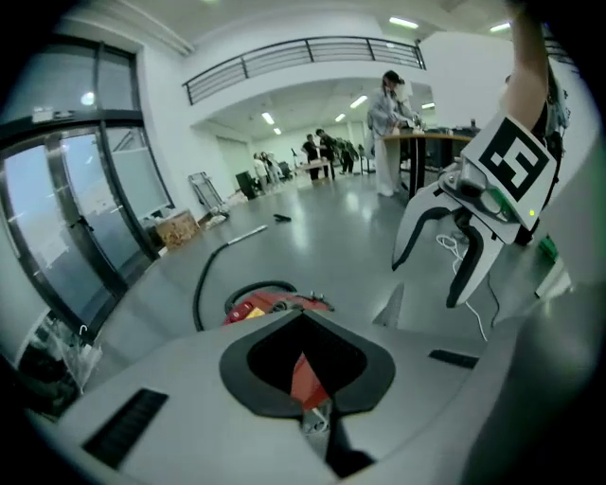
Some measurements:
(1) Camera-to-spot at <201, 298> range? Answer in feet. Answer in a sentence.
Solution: The camera is 3.0 feet from the spot at <201, 298>.
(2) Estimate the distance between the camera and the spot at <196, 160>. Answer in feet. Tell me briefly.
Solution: 9.0 feet.
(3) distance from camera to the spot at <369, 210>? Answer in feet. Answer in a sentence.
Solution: It's 5.0 feet away.
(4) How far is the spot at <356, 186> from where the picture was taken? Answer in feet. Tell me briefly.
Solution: Around 8.3 feet.
